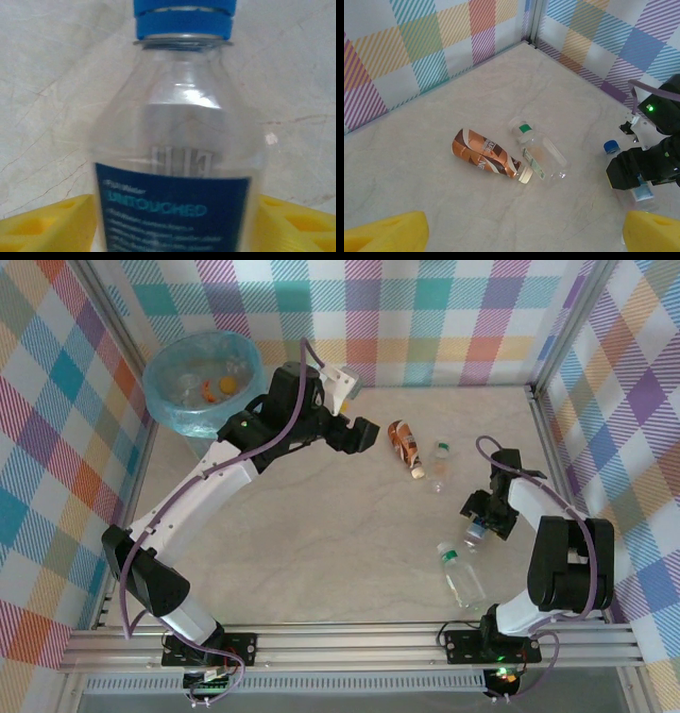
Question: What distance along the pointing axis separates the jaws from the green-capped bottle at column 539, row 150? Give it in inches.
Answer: 13.6 inches forward.

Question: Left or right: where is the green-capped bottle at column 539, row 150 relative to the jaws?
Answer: Going by the photo, right.

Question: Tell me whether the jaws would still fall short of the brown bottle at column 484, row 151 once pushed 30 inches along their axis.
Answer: nope

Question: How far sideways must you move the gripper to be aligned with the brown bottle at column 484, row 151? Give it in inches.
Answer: Best guess: 2.9 inches left.

